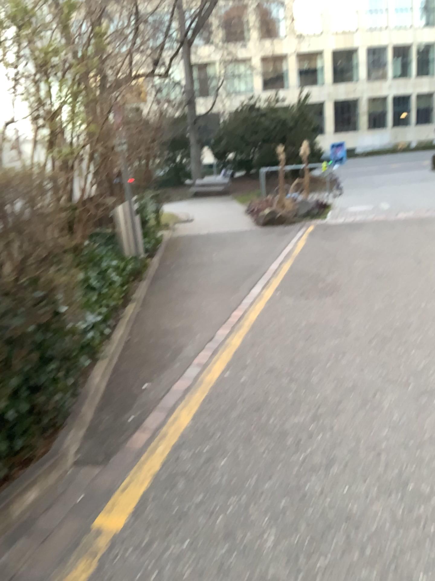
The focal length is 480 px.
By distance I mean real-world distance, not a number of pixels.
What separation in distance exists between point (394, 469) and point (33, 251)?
79.9 inches

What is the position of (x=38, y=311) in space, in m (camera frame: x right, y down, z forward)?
(-0.93, 0.14, 2.53)

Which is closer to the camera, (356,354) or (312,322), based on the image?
(356,354)

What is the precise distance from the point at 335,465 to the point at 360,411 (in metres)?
0.57

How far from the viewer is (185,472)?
2439 mm

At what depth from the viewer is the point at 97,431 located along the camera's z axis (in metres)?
2.88

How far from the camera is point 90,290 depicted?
481cm

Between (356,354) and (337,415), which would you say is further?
(356,354)

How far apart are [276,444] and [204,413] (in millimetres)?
582

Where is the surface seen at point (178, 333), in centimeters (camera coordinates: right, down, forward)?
(-34, 45, 445)

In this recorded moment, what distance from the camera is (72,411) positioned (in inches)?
116

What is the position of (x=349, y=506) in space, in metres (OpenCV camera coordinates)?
(0.57, 0.95, 2.07)

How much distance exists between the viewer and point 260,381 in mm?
3377

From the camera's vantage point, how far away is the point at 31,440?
247 centimetres

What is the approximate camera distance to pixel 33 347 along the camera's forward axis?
2477mm

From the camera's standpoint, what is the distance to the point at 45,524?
2.15 metres

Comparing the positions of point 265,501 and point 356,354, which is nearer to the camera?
point 265,501

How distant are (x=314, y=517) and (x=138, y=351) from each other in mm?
2358

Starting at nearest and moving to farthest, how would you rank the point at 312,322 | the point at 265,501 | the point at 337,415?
the point at 265,501, the point at 337,415, the point at 312,322

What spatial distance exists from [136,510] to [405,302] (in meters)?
3.50

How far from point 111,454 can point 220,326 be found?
209cm

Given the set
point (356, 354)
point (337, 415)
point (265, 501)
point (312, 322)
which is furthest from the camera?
point (312, 322)

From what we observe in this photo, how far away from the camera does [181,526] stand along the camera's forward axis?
2059 mm
